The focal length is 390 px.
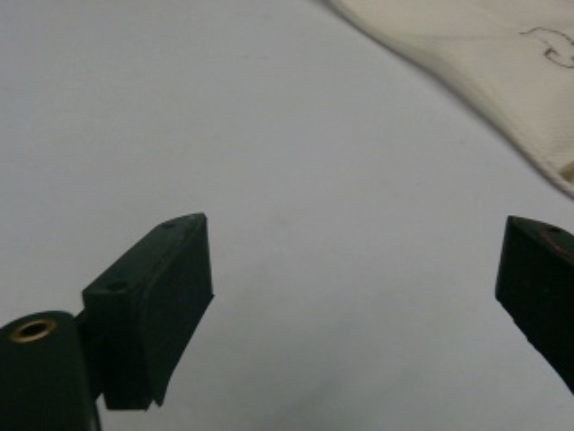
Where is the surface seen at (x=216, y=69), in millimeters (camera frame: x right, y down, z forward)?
(-48, -100, 271)

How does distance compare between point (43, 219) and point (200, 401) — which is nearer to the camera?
point (200, 401)

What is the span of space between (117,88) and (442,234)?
21.1cm

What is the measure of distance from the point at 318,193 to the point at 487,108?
0.148m

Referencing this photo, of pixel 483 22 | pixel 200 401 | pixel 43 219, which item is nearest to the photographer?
pixel 200 401

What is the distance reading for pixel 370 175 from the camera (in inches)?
8.36

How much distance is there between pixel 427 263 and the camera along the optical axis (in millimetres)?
176

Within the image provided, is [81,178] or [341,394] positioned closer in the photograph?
[341,394]

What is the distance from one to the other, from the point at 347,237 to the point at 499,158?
0.120 m

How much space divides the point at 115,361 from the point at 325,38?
0.984ft

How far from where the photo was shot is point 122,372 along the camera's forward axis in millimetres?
69

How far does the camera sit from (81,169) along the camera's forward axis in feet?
0.666

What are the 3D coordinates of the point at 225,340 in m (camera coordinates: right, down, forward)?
(-0.023, 0.047, 0.149)

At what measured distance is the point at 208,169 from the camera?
0.209m

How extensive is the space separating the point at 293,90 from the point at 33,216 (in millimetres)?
164

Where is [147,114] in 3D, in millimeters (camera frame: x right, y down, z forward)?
(-81, -59, 235)

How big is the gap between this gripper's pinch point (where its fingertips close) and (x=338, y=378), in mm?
59

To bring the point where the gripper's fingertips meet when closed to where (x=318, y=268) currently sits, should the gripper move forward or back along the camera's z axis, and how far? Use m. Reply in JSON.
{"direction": "forward", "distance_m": 0.060}

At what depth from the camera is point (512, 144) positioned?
0.783 feet

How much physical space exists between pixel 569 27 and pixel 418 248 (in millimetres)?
349

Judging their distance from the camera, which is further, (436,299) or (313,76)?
(313,76)

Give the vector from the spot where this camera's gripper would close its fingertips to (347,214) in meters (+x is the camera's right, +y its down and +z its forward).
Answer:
(0.012, -0.008, 0.081)

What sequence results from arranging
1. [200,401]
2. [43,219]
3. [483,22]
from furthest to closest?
1. [483,22]
2. [43,219]
3. [200,401]

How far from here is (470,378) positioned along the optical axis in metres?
0.142

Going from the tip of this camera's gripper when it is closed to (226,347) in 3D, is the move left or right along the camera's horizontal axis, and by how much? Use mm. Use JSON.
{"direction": "left", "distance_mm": 41}

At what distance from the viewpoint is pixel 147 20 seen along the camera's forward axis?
31.0cm

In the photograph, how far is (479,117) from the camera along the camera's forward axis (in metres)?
0.255
